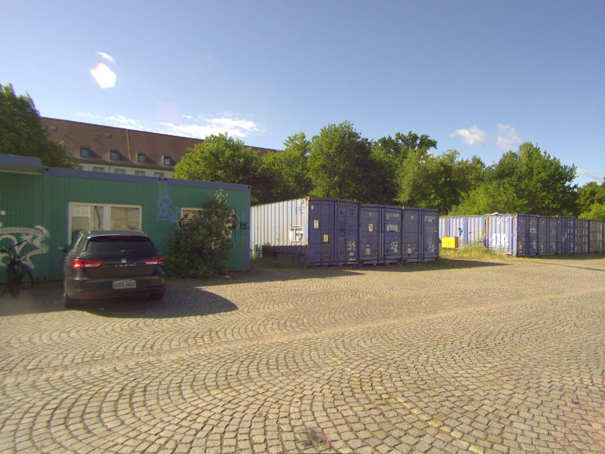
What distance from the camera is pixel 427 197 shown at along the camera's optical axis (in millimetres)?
50389

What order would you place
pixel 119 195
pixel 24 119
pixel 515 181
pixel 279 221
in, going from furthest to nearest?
pixel 515 181, pixel 24 119, pixel 279 221, pixel 119 195

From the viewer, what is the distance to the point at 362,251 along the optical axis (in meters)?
15.8

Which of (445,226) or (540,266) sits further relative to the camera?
(445,226)

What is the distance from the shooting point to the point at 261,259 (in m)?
16.2

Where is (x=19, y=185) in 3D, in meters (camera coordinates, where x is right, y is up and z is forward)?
(-7.36, 1.03, 10.23)

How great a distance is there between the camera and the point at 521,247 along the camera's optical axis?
72.9 feet

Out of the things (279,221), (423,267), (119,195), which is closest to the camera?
(119,195)

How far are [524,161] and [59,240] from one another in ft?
222

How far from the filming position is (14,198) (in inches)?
401

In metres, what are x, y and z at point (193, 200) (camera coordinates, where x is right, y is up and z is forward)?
(-3.59, 0.85, 12.58)

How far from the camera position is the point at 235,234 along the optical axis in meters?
13.4

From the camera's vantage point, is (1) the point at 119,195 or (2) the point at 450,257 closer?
(1) the point at 119,195

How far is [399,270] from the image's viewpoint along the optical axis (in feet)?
44.3

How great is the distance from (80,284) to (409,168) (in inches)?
1810

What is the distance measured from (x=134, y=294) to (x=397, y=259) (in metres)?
12.3

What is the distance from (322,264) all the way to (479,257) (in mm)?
9937

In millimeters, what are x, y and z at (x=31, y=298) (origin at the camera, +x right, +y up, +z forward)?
(-5545, -1416, 8018)

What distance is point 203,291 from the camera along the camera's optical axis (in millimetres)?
9002

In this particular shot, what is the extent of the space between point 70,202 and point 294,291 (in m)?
6.91

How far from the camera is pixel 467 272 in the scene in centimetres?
1315

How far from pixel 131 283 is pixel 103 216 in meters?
5.20

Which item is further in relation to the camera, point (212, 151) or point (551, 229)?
point (212, 151)
